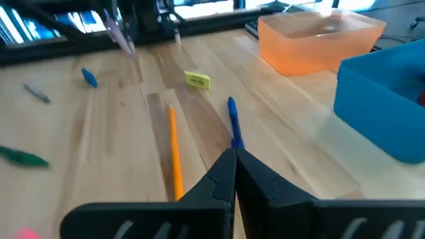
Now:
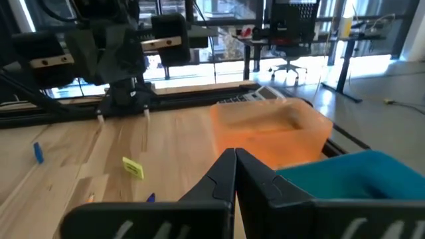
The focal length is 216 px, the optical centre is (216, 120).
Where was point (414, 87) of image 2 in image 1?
[400, 17]
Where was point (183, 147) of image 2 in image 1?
[232, 63]
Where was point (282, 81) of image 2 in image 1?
hidden
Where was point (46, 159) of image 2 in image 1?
[99, 83]
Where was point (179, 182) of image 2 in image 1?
[246, 88]
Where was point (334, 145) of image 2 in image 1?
[378, 48]
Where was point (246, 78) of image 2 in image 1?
hidden
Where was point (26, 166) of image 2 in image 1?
[83, 92]
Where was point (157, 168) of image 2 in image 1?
[218, 81]
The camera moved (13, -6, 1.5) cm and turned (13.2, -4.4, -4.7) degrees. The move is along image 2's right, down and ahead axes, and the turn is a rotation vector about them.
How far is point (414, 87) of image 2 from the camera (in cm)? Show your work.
In image 1: (400, 17)
Lens distortion: small
With the camera's turn undone = (400, 17) rotated by (-13.2, 4.4, 4.7) degrees = (421, 83)
Disparity in x = 421 - 414 = 7 px, too small to triangulate
Estimated depth: about 315.5 cm
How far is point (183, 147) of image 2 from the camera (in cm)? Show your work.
In image 1: (232, 63)
Lens distortion: small
With the camera's turn undone = (232, 63) rotated by (-13.2, 4.4, 4.7) degrees = (251, 116)
Disparity in x = 251 - 183 = 68 px
Pixels from centre = 251 - 216 = 35 px
Depth = (focal length * move right - pixels from centre * move ahead) / disparity = (216 * 13 - 35 * 1.5) / 68 = (2808 - 52.5) / 68 = 2755.5 / 68 = 40.5 cm
